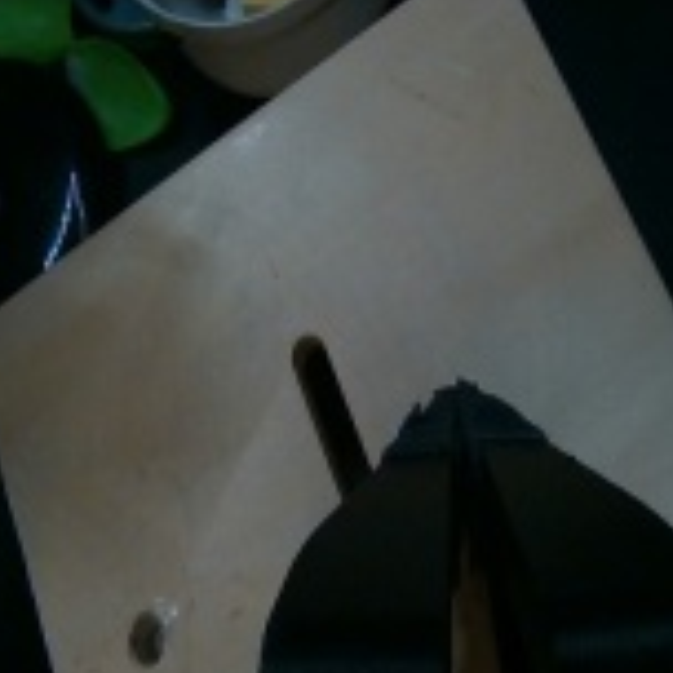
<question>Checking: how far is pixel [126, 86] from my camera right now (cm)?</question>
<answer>30.4</answer>
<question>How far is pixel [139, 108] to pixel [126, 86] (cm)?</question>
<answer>0.9</answer>
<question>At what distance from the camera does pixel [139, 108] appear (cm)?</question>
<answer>30.3</answer>
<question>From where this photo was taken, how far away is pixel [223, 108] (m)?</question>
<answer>0.302</answer>
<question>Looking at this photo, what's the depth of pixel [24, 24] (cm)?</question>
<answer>31.7</answer>
